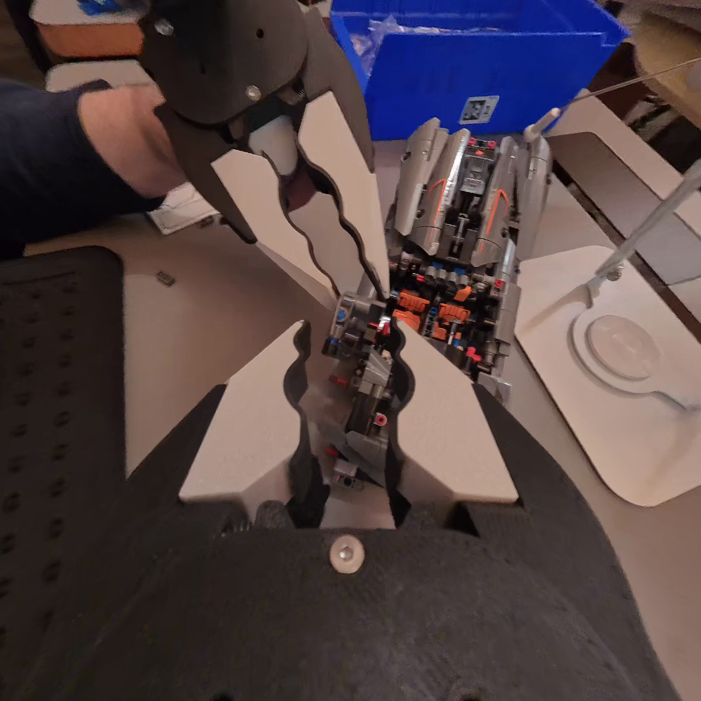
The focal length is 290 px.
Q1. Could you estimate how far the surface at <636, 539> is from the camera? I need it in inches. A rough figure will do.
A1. About 8 inches from the camera.

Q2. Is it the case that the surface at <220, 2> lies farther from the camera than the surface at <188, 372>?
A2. No

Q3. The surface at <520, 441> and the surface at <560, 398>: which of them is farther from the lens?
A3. My answer is the surface at <560, 398>.

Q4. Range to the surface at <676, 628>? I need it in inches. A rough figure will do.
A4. 7 inches, roughly.

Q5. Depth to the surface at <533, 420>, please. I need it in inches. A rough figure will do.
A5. Approximately 9 inches.

